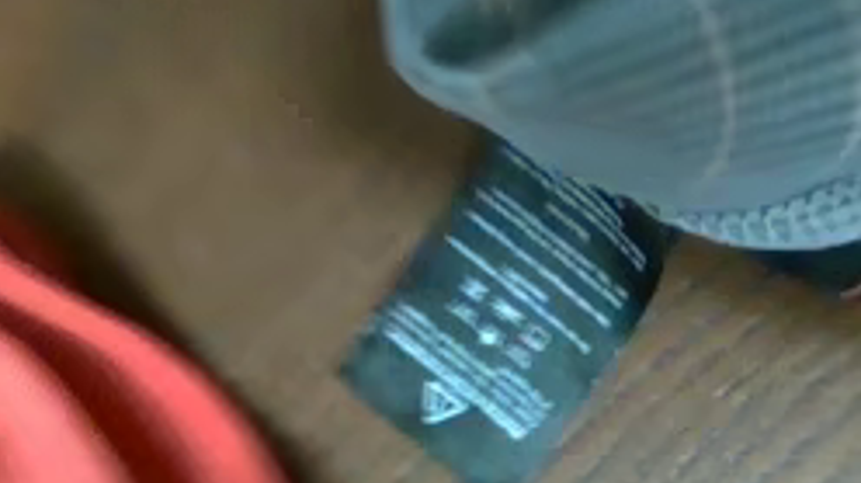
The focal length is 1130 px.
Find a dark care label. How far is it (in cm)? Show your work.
Position in the image: (505, 317)
Endpoints: (412, 258), (599, 378)
Size in the image = √((599 − 412)² + (378 − 258)²) = 222 px
Actual size ≈ 2.9 cm
Distance = focal length × actual size ÷ size in the image = 1130 × 2.9 ÷ 222 = 14.8 cm
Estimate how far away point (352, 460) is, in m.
0.159
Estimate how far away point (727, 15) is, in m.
0.092
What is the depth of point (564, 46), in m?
0.098
